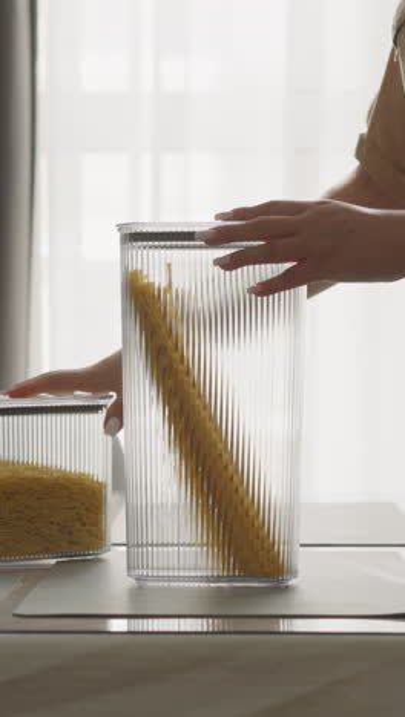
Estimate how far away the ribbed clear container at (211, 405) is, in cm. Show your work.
Endpoints: (202, 225), (202, 582)
Actual span ≈ 26.7 cm
Span in pixels = 582 − 225 = 357 px
Focal length ≈ 1680 px
Depth = focal length × actual span / span in pixels = 1680 × 26.7 / 357 = 125.6 cm
